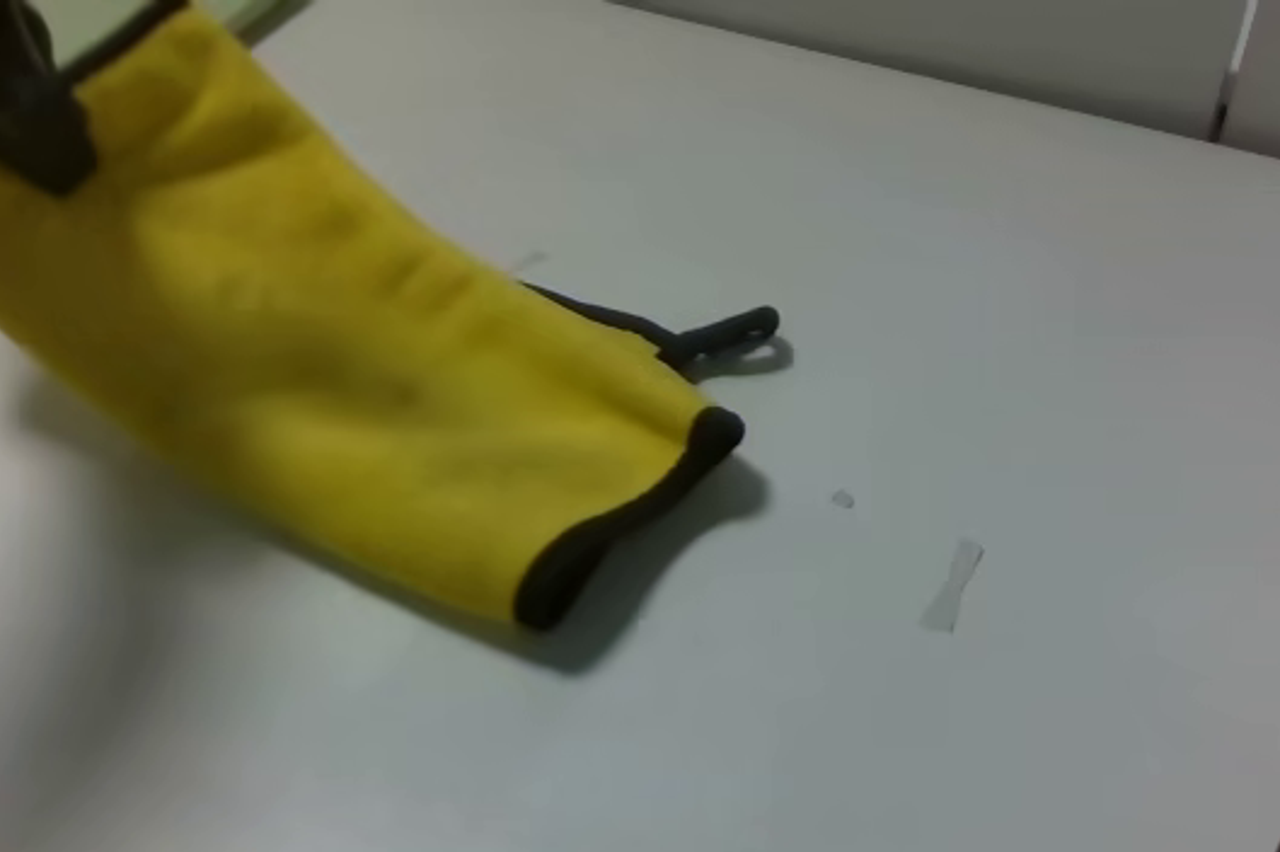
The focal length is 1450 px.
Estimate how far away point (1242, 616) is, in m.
0.466
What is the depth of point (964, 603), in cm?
47.3
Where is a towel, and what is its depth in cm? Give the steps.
Position in the image: (325, 366)
Edge pixels: (175, 463), (340, 150)
Apparent size = sqrt((340 - 175)^2 + (463 - 150)^2) = 354 px
Physical size ≈ 12.2 cm
Distance = focal length * physical size / apparent size = 1450 * 12.2 / 354 = 50.0 cm
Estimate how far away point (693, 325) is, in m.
0.571
